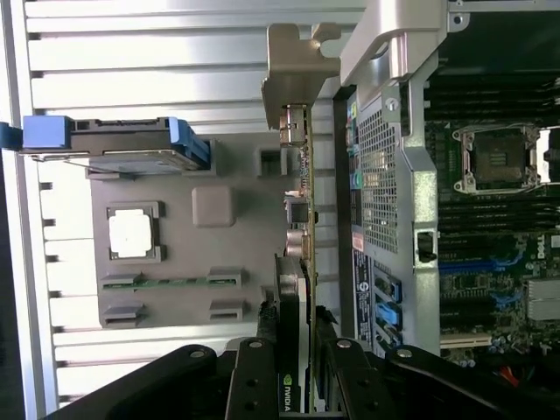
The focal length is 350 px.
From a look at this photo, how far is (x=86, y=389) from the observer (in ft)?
1.269

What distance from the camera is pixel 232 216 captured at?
23.9 cm

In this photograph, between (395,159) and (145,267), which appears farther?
(145,267)

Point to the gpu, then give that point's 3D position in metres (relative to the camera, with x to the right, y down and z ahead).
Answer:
(304, 220), at (0.011, 0.003, 0.148)

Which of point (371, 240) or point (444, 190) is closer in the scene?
point (371, 240)

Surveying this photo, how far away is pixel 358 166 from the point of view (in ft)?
1.116

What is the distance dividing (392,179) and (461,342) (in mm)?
233

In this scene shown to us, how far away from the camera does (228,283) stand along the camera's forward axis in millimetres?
355

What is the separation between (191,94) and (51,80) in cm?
15.3

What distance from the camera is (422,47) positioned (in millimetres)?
218

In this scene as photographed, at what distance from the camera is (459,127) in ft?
1.215

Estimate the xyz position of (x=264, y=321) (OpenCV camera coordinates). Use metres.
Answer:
(-0.006, 0.042, 0.136)

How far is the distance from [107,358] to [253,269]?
0.195 m

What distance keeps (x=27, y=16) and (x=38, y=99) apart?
89 mm

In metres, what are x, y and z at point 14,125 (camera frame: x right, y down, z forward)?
(-0.289, -0.096, 0.371)

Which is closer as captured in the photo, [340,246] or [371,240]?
[371,240]

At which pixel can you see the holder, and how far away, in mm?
[235, 174], 376 mm

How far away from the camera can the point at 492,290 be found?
0.382 meters

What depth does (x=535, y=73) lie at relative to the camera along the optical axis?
36.8 centimetres
